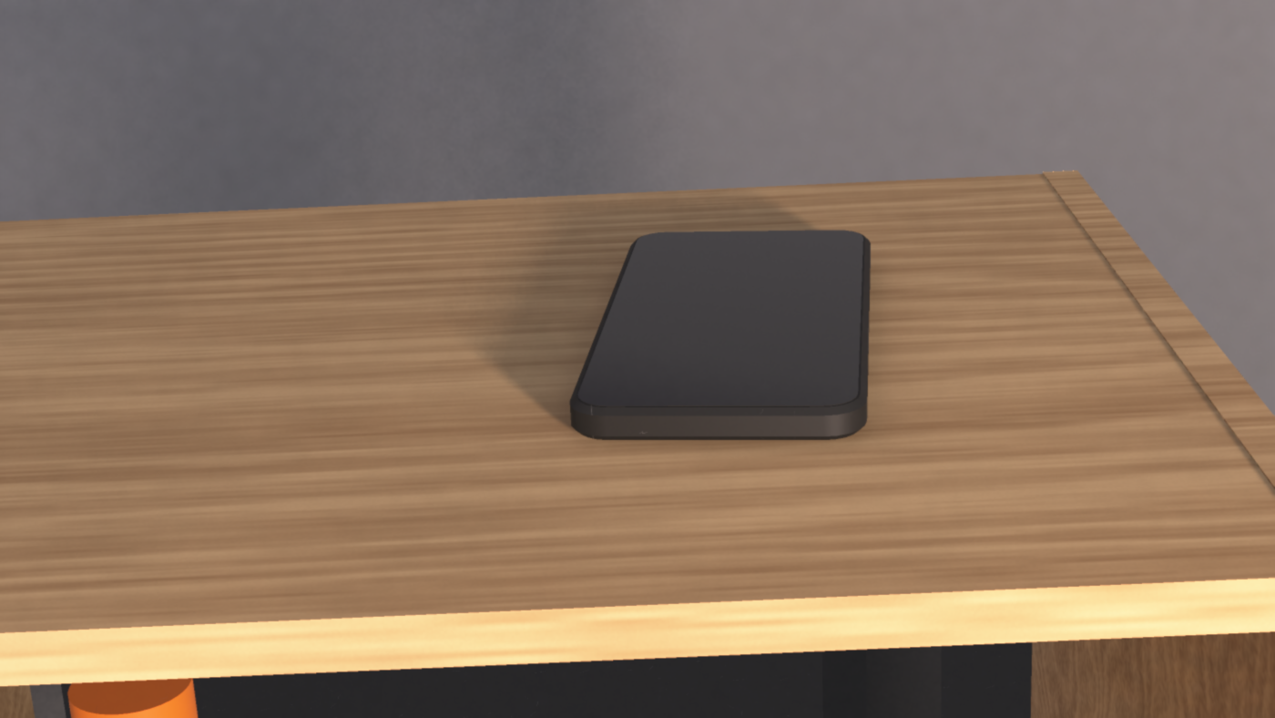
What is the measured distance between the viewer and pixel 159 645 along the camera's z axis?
39.2 centimetres

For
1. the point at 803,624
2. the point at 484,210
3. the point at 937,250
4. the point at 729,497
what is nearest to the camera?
the point at 803,624

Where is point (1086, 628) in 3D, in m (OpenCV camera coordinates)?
(0.085, 0.051, 0.391)

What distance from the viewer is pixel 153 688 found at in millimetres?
504

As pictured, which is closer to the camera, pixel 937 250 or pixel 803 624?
pixel 803 624

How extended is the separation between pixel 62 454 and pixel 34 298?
12.6cm

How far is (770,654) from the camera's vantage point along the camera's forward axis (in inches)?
123.27

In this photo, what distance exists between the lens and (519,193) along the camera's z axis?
368.6 cm

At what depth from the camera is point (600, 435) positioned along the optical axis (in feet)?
1.528

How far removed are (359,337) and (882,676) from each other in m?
1.184

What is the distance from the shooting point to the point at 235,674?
15.51 inches

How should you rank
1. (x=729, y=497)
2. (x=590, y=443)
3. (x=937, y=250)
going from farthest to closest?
(x=937, y=250), (x=590, y=443), (x=729, y=497)

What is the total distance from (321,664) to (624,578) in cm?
6.0

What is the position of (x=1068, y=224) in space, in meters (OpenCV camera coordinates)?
(0.128, -0.040, 0.610)

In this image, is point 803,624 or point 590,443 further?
point 590,443

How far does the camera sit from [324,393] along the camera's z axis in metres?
0.505

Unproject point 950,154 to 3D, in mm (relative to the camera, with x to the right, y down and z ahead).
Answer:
(485, -317, 3187)

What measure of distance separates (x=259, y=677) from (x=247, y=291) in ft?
8.673

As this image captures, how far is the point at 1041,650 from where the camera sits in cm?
70.5

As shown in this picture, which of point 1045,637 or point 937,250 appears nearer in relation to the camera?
point 1045,637

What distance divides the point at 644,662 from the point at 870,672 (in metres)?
1.495

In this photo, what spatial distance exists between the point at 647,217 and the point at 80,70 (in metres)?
3.806

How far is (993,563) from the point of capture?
39.9cm
